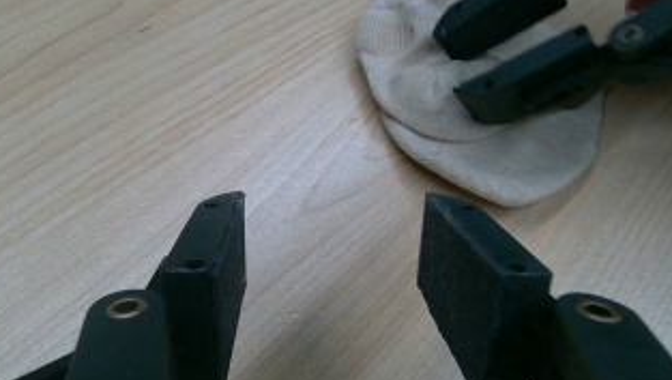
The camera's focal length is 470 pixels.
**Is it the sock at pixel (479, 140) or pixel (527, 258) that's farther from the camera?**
The sock at pixel (479, 140) is further.

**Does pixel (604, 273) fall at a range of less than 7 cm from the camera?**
No

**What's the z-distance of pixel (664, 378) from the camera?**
I'd say 5.8 cm.

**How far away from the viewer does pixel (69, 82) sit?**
About 17.1 cm from the camera.

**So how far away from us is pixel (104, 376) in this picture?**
About 5.2 cm.

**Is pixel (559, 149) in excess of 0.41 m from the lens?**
No

